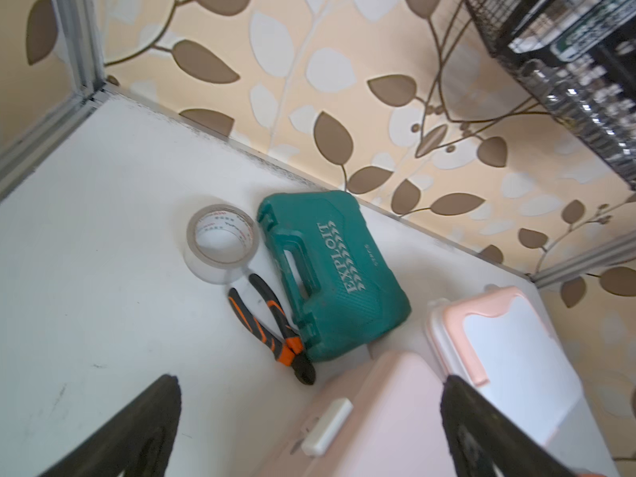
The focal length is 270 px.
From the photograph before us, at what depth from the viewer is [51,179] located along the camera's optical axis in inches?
13.25

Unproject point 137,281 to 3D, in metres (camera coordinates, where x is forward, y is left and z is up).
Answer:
(0.322, 0.223, -0.050)

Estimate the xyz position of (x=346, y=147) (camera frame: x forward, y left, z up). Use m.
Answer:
(0.544, -0.056, 0.174)

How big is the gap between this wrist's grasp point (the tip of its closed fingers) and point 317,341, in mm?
259

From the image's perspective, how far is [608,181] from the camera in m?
0.566

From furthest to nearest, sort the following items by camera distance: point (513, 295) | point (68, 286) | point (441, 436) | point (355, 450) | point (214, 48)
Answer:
1. point (214, 48)
2. point (513, 295)
3. point (68, 286)
4. point (441, 436)
5. point (355, 450)

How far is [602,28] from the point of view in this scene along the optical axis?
0.249 meters

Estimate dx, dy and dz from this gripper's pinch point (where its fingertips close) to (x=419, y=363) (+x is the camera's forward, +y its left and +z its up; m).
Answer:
(0.162, -0.099, -0.061)

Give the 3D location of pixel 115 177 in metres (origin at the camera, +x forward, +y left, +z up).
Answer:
(0.376, 0.293, 0.083)

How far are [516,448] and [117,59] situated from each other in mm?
635

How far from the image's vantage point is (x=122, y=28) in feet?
1.343

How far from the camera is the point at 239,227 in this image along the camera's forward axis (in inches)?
15.64

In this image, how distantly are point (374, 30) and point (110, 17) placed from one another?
406 millimetres

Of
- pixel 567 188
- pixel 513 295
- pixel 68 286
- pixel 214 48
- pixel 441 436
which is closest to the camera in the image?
pixel 441 436

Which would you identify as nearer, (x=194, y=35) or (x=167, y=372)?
(x=167, y=372)

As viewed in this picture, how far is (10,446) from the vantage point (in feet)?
0.713

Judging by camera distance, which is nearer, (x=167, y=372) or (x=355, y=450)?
(x=355, y=450)

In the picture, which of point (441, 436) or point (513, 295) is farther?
point (513, 295)

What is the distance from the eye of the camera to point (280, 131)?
1.725 ft

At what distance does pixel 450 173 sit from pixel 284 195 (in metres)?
0.373

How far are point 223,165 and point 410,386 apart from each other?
16.82 inches

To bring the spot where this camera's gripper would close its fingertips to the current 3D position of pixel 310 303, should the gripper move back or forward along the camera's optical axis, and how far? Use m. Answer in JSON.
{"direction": "forward", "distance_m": 0.259}

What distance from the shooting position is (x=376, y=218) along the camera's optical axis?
0.608 m

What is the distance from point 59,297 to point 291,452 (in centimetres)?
28.8

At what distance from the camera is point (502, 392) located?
29.3 cm

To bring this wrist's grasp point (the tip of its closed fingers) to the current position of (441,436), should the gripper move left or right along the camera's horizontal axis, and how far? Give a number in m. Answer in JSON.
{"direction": "right", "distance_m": 0.106}

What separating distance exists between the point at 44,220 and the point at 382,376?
0.417 metres
